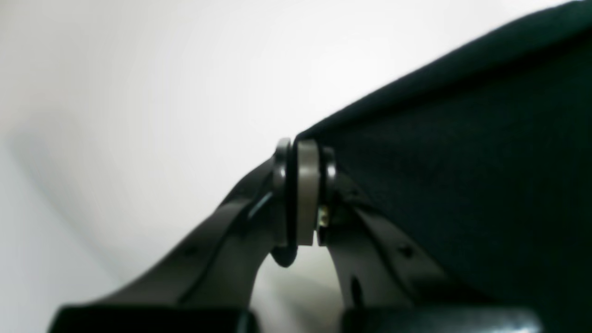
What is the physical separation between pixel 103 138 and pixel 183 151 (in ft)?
0.60

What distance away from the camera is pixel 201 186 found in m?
0.58

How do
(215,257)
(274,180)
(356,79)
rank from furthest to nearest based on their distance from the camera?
(356,79), (274,180), (215,257)

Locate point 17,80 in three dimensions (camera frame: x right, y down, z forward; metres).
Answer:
(-0.623, -0.195, 0.537)

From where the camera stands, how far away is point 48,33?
51.2 cm

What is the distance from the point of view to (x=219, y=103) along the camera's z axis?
1.796 feet

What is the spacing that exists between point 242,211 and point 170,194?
1.943 feet

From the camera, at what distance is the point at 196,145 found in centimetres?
56.4

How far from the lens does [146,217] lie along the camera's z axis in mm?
609

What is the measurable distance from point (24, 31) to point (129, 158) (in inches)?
13.11

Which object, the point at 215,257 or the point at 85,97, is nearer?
the point at 215,257

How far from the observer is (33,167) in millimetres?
584

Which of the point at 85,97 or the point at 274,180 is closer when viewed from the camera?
the point at 274,180

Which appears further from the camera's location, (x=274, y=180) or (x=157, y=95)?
(x=157, y=95)

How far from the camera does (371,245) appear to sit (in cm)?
6.6

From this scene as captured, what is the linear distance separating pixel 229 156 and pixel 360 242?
530 millimetres

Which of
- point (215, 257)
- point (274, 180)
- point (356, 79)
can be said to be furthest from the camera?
point (356, 79)

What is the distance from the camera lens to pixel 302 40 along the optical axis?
0.50 m

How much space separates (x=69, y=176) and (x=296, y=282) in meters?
0.61

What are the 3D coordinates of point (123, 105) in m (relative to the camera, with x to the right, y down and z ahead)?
(-0.390, -0.140, 0.548)

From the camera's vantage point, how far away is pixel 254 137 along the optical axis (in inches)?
22.05

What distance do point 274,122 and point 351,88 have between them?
17.8 centimetres

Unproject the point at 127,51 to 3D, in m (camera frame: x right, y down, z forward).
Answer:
(-0.361, -0.246, 0.519)
